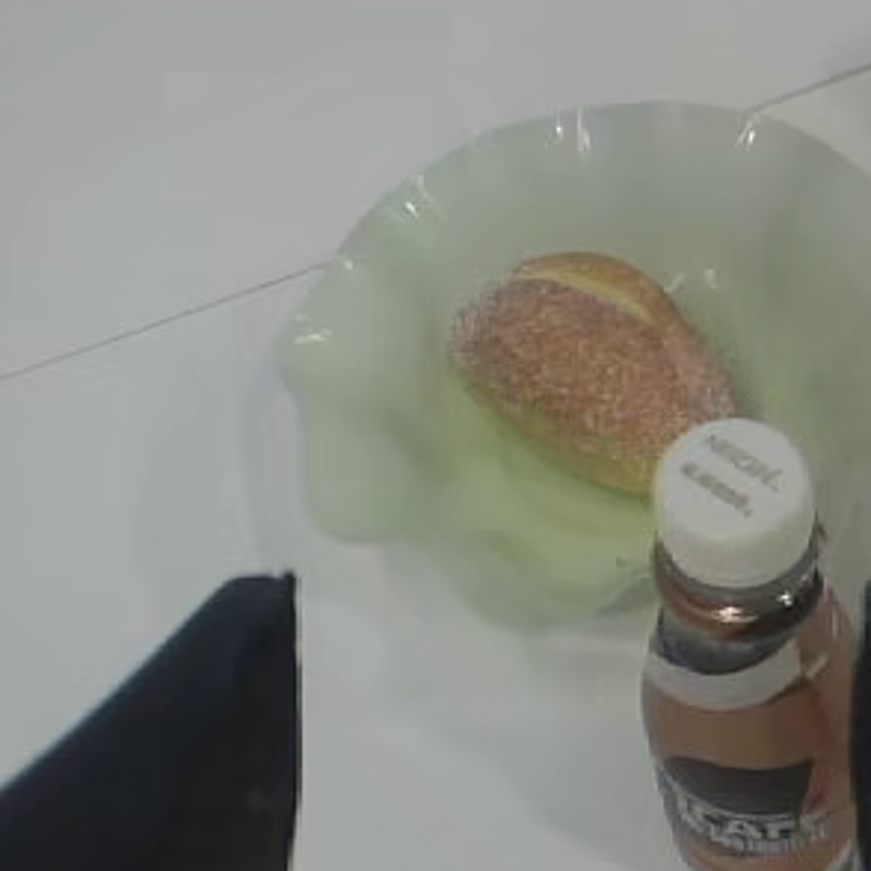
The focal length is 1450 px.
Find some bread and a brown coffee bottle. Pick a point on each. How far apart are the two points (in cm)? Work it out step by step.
Bread: at (576, 348), depth: about 45.2 cm
Brown coffee bottle: at (753, 650), depth: about 30.7 cm
Difference in the image plane: about 6.8 cm
Depth difference = 45.2 - 30.7 = 14.5 cm
Distance = sqrt(difference in the image plane^2 + depth difference^2) = sqrt(6.8^2 + 14.5^2) = 16.0 cm
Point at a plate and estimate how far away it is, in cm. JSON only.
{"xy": [798, 265], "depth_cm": 51.1}
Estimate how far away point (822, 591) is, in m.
0.311
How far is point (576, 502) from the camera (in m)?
0.485
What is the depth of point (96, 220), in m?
0.631
